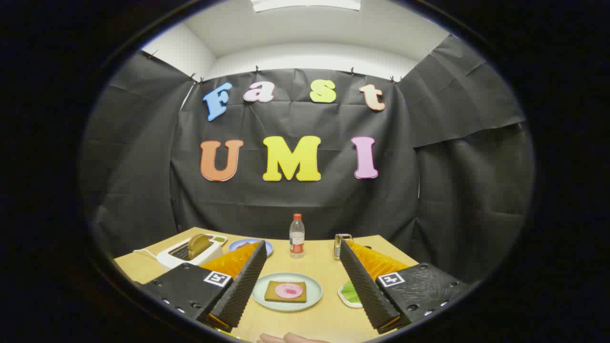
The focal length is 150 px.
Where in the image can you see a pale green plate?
(261, 295)

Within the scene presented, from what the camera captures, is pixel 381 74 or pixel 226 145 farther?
pixel 381 74

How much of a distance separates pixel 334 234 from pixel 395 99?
4.242 feet

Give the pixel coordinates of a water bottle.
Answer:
(296, 236)

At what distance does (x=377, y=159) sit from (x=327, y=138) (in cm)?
37.2

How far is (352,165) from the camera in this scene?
0.952m

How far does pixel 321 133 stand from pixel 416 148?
28.71 inches

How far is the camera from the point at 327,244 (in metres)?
0.748

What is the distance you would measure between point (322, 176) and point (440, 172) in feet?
2.570

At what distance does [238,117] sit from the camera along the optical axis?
91.9 centimetres

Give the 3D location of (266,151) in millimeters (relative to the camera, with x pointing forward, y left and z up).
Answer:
(933, 273, 172)

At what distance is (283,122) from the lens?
0.945 metres

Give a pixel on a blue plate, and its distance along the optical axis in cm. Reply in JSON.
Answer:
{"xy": [238, 244], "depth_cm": 61.2}

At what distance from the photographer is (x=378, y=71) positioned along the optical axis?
102.0 cm

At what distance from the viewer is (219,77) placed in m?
0.901

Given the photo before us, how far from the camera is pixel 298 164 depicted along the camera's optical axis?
0.947m

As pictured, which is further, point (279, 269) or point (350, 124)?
point (350, 124)

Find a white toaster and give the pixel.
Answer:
(175, 261)

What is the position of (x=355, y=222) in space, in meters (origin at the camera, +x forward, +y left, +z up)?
(0.942, -0.306, -0.358)

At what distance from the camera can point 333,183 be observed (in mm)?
944

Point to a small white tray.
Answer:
(343, 298)

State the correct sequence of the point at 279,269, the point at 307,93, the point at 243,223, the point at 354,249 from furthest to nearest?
1. the point at 307,93
2. the point at 243,223
3. the point at 279,269
4. the point at 354,249

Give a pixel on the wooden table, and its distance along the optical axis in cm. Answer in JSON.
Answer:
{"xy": [328, 257], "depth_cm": 58.4}
